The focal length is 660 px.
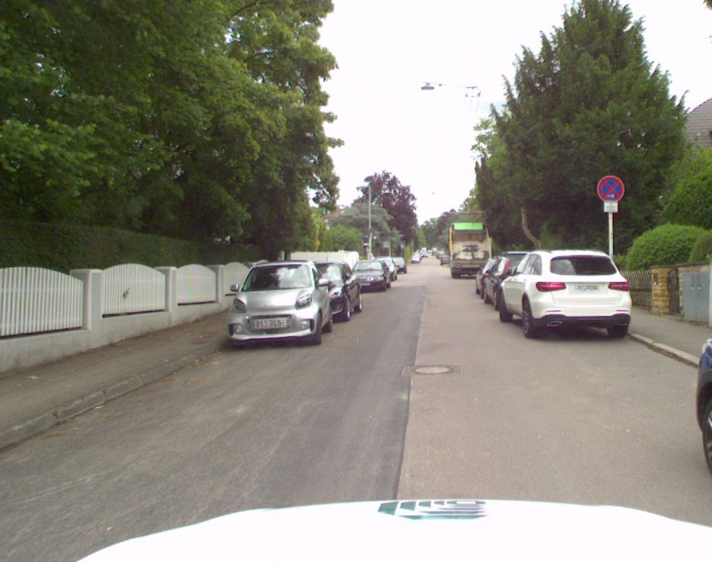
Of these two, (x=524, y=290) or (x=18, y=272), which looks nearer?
(x=18, y=272)

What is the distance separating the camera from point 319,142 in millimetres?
19491

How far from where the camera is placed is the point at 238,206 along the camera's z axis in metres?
18.2

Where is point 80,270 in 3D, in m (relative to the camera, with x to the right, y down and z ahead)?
(-4.62, -0.20, 11.86)

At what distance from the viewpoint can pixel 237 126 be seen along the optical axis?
16.0 metres

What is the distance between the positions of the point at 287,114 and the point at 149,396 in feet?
40.3

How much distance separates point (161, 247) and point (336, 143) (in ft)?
25.6

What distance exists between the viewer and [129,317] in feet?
43.4

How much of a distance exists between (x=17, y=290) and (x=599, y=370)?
8.18 m

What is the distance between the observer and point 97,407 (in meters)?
7.87

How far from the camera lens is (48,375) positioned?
9439 millimetres

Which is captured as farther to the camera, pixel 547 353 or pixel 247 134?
pixel 247 134

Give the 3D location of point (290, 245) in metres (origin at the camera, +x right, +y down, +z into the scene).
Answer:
(-2.28, -1.32, 24.93)

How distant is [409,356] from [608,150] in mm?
16751

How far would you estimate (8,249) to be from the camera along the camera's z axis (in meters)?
10.3

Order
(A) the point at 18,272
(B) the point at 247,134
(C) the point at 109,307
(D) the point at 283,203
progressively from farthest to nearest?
(D) the point at 283,203
(B) the point at 247,134
(C) the point at 109,307
(A) the point at 18,272

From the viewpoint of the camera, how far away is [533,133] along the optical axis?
2569 cm

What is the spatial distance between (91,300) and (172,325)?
3.62 m

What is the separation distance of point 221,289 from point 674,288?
472 inches

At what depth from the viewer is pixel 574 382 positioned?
7.63m

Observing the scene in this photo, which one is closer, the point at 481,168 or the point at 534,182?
the point at 534,182

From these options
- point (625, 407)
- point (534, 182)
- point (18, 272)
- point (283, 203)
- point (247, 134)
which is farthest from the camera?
point (534, 182)

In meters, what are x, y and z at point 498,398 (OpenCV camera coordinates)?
(1.55, 1.23, 6.98)
